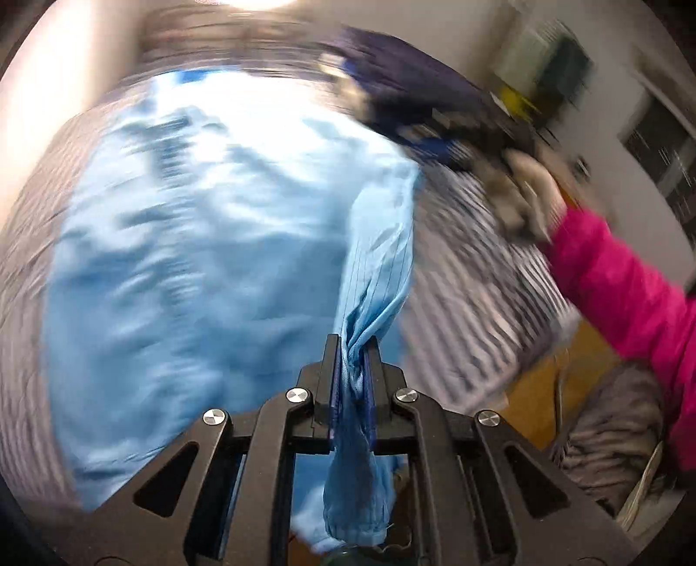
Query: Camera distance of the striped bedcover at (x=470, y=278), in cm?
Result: 28.5 centimeters or so.
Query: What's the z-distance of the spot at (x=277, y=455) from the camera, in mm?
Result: Estimated at 56 millimeters.
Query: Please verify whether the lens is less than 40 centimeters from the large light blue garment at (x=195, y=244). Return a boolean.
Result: true
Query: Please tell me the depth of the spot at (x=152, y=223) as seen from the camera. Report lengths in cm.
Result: I'd estimate 20.8 centimeters.
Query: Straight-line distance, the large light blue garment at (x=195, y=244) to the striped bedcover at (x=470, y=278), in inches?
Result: About 11.3 inches, straight-line.
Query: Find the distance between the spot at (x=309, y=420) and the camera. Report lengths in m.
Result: Somewhere near 0.075 meters.
